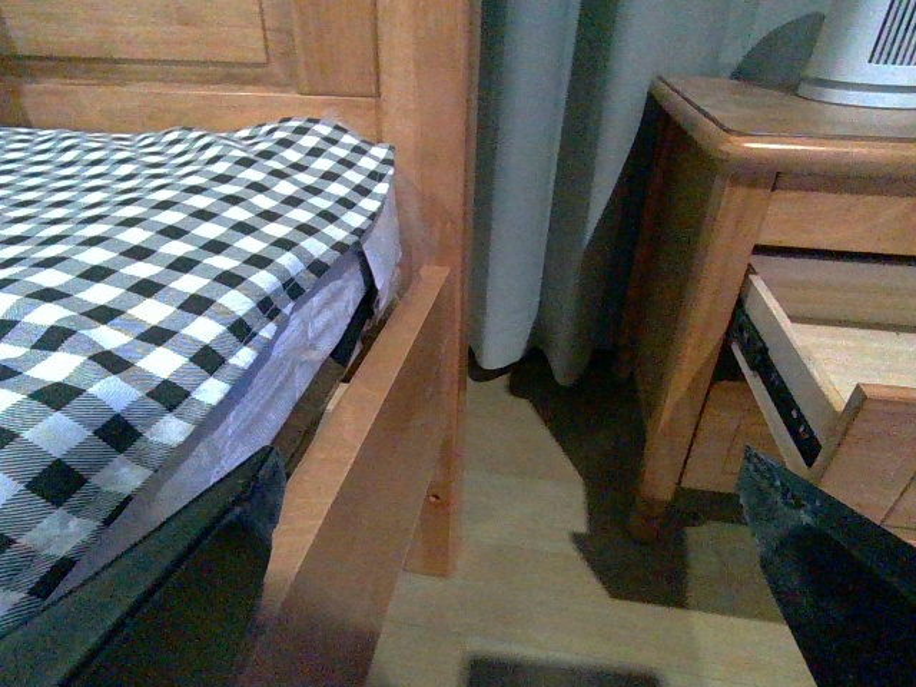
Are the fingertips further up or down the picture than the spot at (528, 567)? In the picture, the fingertips appear further up.
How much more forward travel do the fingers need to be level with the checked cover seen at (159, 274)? 5.1 in along the approach axis.
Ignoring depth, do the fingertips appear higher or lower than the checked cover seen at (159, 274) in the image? The fingertips are lower in the image.
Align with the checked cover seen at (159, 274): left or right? Pretty sure it's left.
